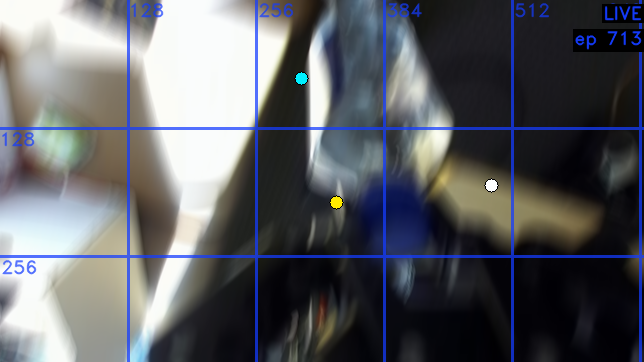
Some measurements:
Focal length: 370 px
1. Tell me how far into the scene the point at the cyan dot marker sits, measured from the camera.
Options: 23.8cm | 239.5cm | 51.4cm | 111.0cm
111.0cm
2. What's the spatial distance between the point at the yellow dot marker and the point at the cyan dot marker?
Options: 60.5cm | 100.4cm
100.4cm
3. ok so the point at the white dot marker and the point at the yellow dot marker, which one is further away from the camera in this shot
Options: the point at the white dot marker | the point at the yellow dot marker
the point at the white dot marker
